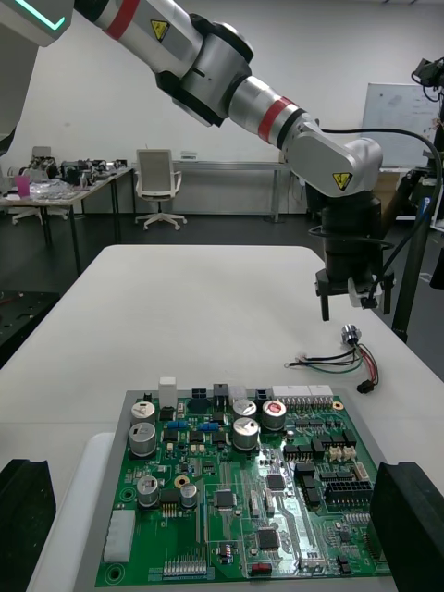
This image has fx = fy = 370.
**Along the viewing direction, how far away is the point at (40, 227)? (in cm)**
467.8 centimetres.

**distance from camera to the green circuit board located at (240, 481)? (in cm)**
23.2 centimetres.

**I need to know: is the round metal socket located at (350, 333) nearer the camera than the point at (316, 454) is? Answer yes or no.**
No.

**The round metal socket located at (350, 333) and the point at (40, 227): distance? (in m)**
4.834 metres.

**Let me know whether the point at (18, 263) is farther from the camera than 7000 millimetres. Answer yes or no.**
No.

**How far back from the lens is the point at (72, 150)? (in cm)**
508.5 centimetres.

